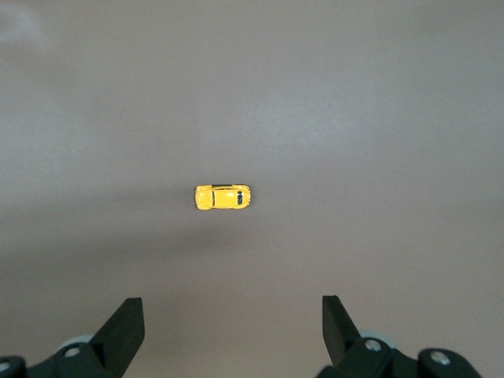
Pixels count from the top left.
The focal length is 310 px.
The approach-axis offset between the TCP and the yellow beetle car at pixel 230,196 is 40 centimeters.
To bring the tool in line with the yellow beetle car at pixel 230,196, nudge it left.
